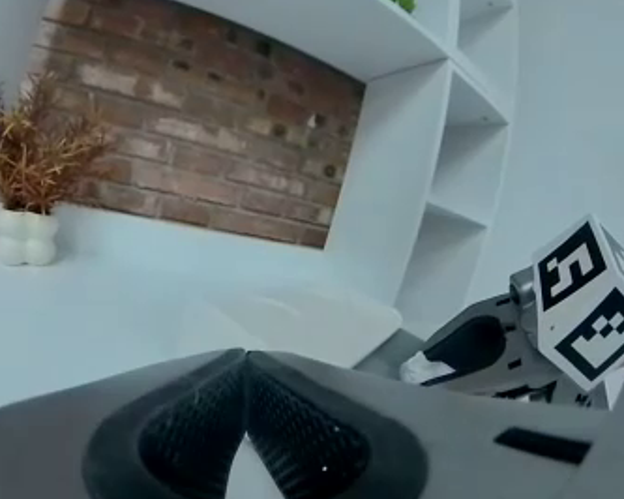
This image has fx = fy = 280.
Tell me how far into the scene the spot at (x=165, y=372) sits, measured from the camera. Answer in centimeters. about 8.4 cm
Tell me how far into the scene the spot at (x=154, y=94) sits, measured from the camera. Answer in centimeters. about 45.1 cm
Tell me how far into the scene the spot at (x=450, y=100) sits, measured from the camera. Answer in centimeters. about 56.9 cm
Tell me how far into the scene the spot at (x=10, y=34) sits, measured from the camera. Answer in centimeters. about 18.1 cm
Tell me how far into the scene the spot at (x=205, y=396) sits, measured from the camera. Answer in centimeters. about 8.1 cm
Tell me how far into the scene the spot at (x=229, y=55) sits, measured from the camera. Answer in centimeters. about 50.5 cm
